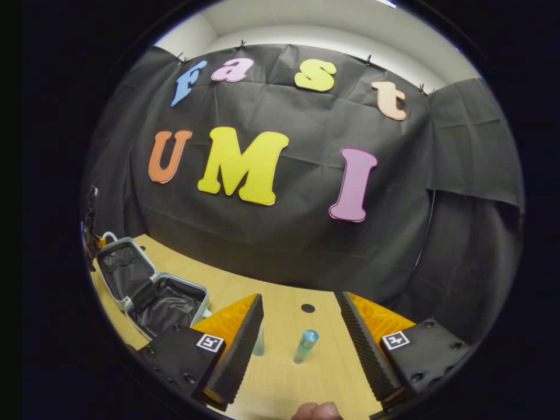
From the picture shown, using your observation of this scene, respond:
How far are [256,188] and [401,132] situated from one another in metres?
0.712

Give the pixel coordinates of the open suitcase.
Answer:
(153,291)

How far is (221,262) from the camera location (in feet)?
2.819

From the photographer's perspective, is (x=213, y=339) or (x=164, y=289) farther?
(x=164, y=289)

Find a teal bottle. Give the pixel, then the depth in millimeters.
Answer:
[305,345], 315 millimeters

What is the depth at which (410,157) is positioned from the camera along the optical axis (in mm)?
720

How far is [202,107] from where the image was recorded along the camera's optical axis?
77.0cm

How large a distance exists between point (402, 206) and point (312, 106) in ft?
2.123

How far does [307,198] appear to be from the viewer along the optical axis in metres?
0.761

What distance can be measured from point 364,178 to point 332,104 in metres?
0.407

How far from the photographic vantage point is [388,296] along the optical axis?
0.816 m

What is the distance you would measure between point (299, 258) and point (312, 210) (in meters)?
0.245

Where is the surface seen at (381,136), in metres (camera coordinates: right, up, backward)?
(0.428, 0.376, -0.695)

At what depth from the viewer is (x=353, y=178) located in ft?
2.386

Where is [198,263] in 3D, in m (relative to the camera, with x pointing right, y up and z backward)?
(-0.423, -0.293, -0.875)

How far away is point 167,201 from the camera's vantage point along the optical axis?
0.851 meters

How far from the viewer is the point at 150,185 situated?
85.6 centimetres

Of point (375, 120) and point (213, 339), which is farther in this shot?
point (375, 120)
